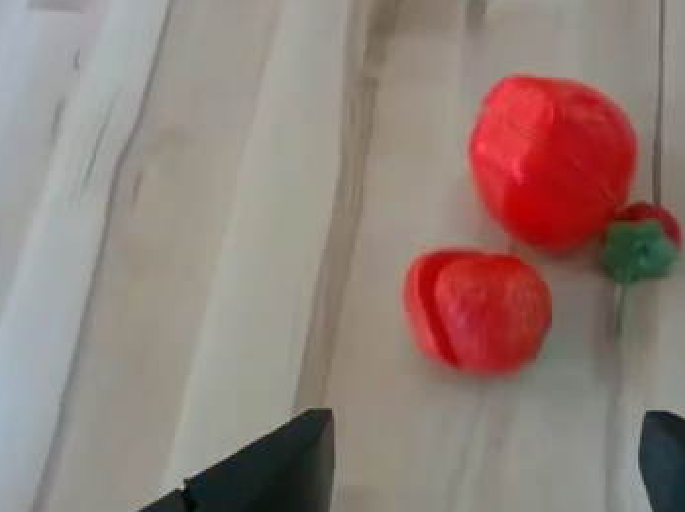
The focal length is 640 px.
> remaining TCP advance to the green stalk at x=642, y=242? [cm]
Approx. 13.1 cm
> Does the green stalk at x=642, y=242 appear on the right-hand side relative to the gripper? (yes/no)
Yes
